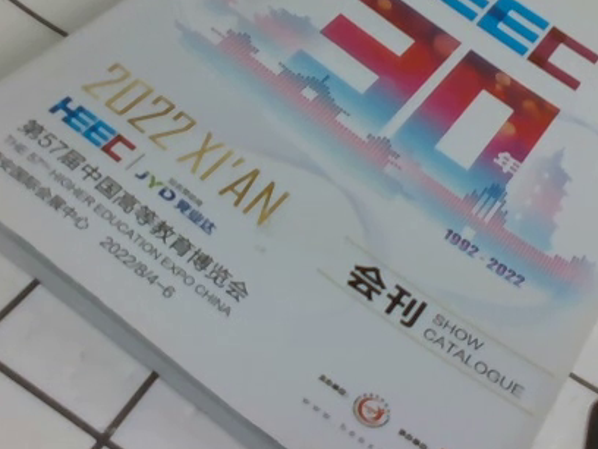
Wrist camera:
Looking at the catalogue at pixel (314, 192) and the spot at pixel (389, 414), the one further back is the catalogue at pixel (314, 192).
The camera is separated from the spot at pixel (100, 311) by 27.2 cm.
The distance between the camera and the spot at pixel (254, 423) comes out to 26.1 cm.
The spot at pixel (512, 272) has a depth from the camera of 32.2 cm.
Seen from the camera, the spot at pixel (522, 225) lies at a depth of 33.7 cm.
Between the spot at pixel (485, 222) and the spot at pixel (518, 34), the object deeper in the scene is the spot at pixel (518, 34).
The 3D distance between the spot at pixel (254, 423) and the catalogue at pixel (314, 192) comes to 9.0 cm.
